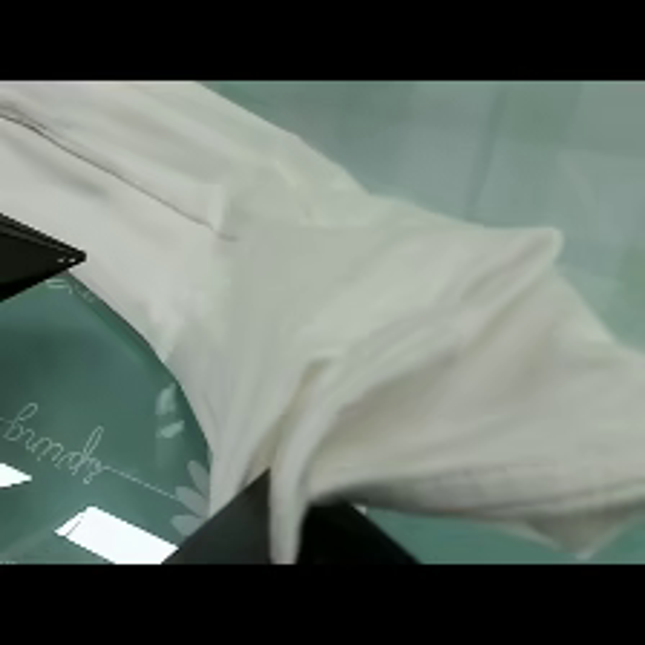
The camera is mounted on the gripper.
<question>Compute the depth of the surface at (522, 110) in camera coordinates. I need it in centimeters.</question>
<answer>The depth is 31.5 centimeters.</answer>
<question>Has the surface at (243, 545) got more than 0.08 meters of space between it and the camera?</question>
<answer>yes</answer>
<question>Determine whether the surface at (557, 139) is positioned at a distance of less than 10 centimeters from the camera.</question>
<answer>no</answer>
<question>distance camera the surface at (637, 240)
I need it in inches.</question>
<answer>The surface at (637, 240) sits about 11.7 inches away.</answer>
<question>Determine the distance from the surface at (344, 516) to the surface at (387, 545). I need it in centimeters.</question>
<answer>I'd say 1.7 centimeters.</answer>
